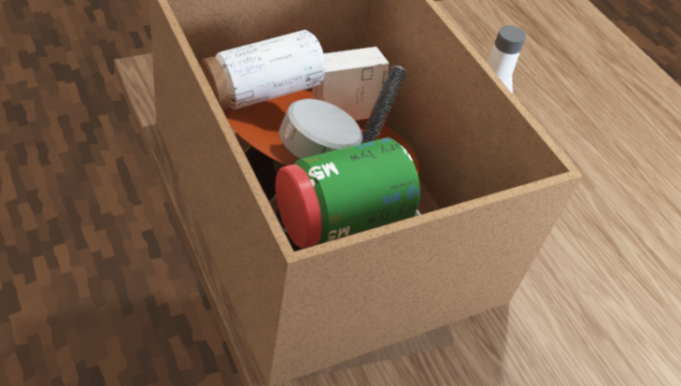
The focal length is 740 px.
> Between the can at (318, 129) and the box at (353, 80), what's the distance? A rough figure will do.
Just about 15 cm.
> How far back from the lens is the box at (353, 80)? A rough figure will do.
It's 89 cm away.
> Tell me if the jar at (265, 70) is beyond 100 cm from the camera.
No
> Distance of pixel (356, 112) from camera < 70 cm?
No
